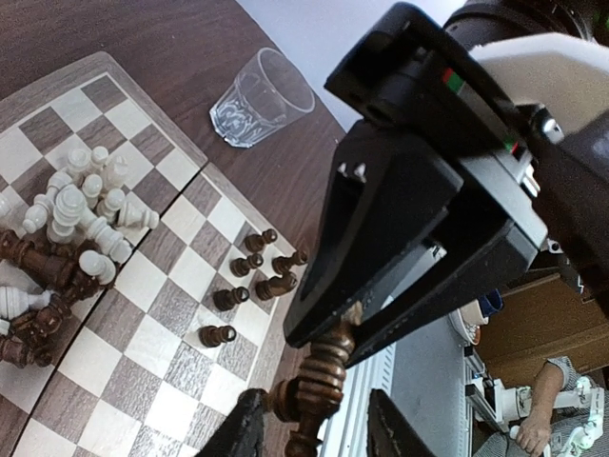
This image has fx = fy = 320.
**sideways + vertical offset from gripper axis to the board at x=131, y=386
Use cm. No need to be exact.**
left: 11 centimetres; down: 5 centimetres

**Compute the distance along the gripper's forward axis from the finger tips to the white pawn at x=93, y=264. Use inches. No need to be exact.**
approximately 2 inches

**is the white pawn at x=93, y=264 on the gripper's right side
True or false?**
false

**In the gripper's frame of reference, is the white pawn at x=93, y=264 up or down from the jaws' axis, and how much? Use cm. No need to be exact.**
up: 2 centimetres

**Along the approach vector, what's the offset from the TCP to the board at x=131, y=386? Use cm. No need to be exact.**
approximately 4 centimetres

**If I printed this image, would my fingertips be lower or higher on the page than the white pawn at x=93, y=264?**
lower

